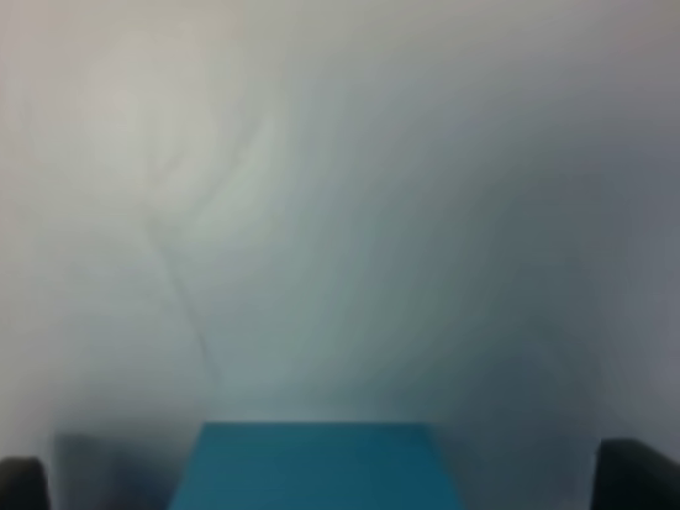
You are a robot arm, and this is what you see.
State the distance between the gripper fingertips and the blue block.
1.7 centimetres
